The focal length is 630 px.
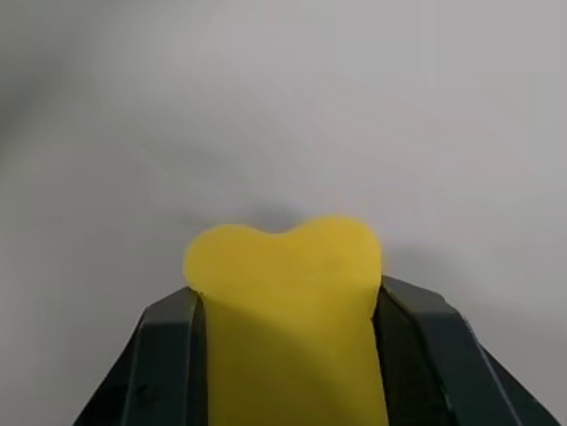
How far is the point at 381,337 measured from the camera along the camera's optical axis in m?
0.09

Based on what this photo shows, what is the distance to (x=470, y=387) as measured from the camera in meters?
0.07

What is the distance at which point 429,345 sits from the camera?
0.240 ft

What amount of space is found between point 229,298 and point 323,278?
0.047 feet

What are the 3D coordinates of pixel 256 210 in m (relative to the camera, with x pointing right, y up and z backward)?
(-0.006, 0.000, -0.132)

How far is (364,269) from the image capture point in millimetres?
96

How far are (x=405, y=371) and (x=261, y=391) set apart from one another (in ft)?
0.07

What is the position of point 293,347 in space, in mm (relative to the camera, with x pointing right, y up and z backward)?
(1, -19, -90)

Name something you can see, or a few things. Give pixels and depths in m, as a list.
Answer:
- yellow eraser [288, 391]: 0.088 m

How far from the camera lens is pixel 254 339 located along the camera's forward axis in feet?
0.29

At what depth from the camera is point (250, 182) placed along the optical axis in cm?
13.6

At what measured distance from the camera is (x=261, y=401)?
8.7cm

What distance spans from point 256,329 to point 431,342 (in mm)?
27

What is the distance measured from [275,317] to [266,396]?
1.1 centimetres

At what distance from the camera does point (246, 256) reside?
0.10 meters
